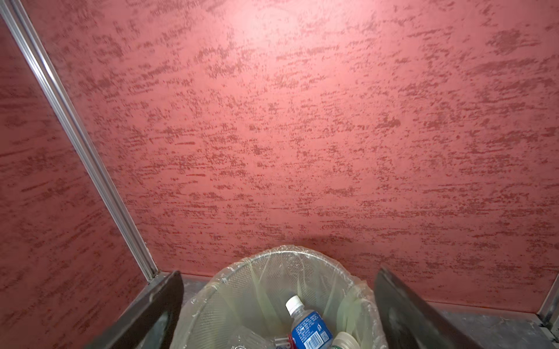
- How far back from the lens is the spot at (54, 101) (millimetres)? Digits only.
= 542
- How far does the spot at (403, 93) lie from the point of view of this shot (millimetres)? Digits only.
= 356
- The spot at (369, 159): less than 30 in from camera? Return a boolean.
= True
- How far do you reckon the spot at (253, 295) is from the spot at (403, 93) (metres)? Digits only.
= 0.452
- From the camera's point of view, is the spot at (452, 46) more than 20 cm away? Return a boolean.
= True
